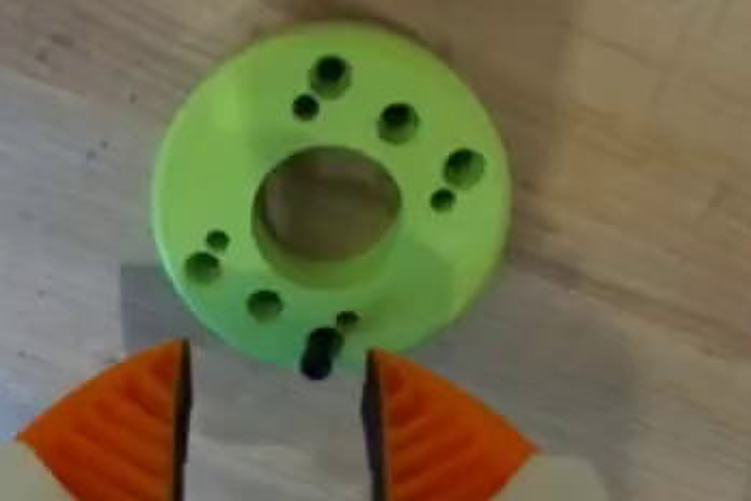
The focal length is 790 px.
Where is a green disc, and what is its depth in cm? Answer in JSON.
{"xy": [333, 87], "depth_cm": 18.3}
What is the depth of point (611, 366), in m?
0.233
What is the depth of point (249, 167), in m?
0.191
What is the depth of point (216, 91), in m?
0.184
